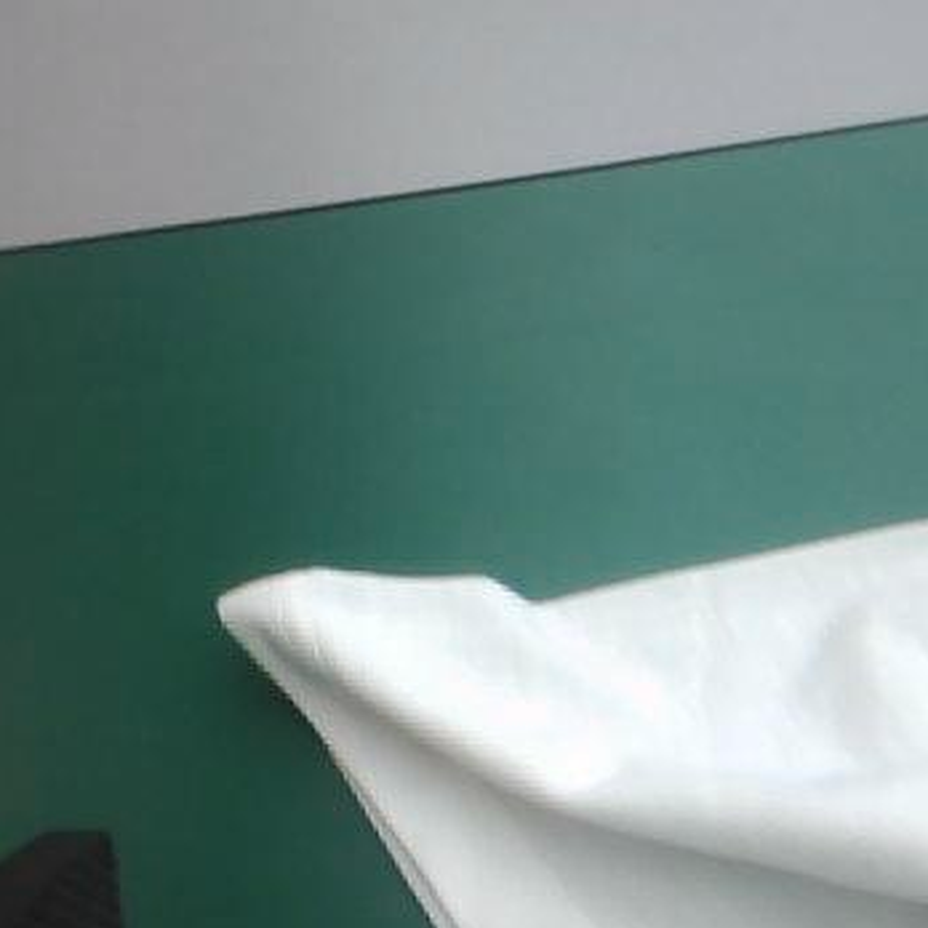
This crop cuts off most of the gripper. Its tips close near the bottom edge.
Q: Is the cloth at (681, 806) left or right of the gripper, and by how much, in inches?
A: right 1.1 inches
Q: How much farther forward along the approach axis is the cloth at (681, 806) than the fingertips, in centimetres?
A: 13.1 centimetres
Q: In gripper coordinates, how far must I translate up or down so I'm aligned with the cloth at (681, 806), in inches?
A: down 2.6 inches
